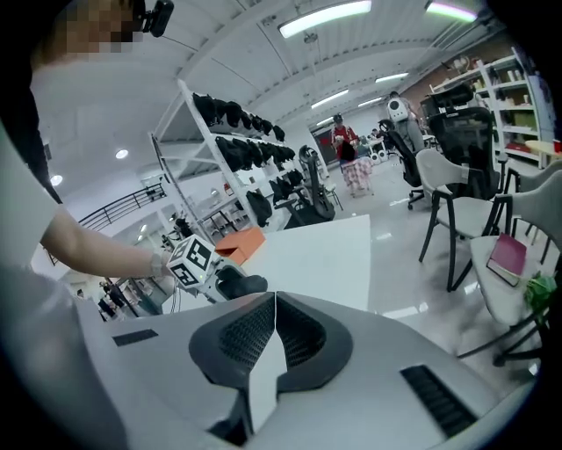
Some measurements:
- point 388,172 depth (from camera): 105 in
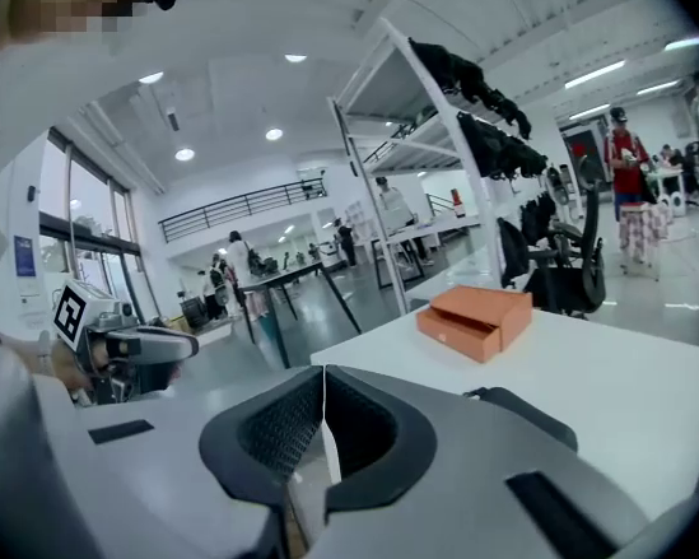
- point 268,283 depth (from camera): 50 in
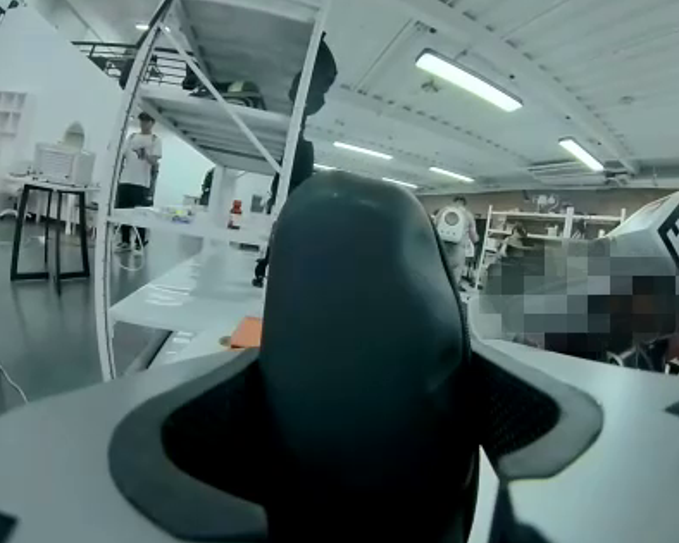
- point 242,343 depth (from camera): 23 in
